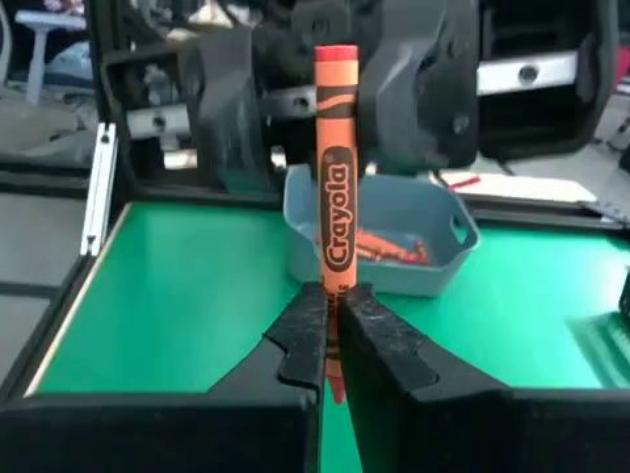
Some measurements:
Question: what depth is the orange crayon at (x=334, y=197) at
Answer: Approx. 0.096 m

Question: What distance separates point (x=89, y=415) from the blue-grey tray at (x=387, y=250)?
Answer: Approx. 0.490 m

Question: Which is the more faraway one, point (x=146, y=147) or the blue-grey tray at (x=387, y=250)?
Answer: The blue-grey tray at (x=387, y=250)

